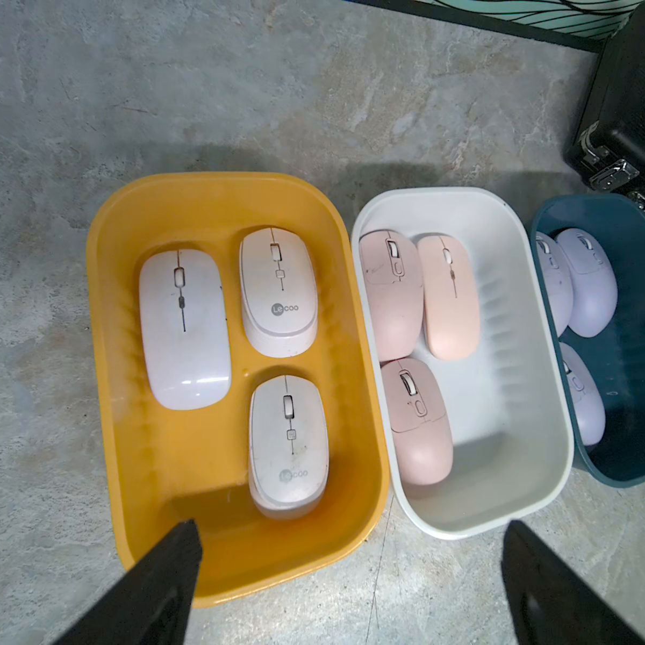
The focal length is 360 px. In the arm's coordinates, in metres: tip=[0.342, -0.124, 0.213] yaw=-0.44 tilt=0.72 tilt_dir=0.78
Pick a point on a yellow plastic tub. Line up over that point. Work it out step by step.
Yellow plastic tub: pixel (174, 455)
Where the gripper would land: (280, 452)
Offset right in the image ≈ -0.073 m
Offset up in the image ≈ -0.001 m
Image right, in the arm's axes = (cos(yaw), sin(yaw)) = (cos(-0.44), sin(-0.44)) = (0.905, -0.426)
Image up, in the arm's axes = (-sin(yaw), cos(yaw)) = (0.426, 0.905)
Move = offset right × image right + offset up × image up = -0.073 × (0.905, -0.426) + (-0.001) × (0.426, 0.905) = (-0.066, 0.030) m
Target = tip + move = (0.342, -0.124) + (-0.066, 0.030) = (0.276, -0.094) m
Distance to move = √((-0.066)² + 0.030²) = 0.072 m
Already lined up (within 0.02 m)? 0.072 ≥ 0.02, so no
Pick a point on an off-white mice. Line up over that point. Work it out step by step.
Off-white mice: pixel (185, 341)
Where the gripper would land: (280, 452)
Offset right in the image ≈ -0.069 m
Offset up in the image ≈ 0.073 m
Image right, in the arm's axes = (cos(yaw), sin(yaw)) = (cos(-0.44), sin(-0.44)) = (0.905, -0.426)
Image up, in the arm's axes = (-sin(yaw), cos(yaw)) = (0.426, 0.905)
Move = offset right × image right + offset up × image up = -0.069 × (0.905, -0.426) + 0.073 × (0.426, 0.905) = (-0.031, 0.095) m
Target = tip + move = (0.342, -0.124) + (-0.031, 0.095) = (0.311, -0.029) m
Distance to move = √((-0.031)² + 0.095²) = 0.100 m
Already lined up (within 0.02 m)? 0.100 ≥ 0.02, so no
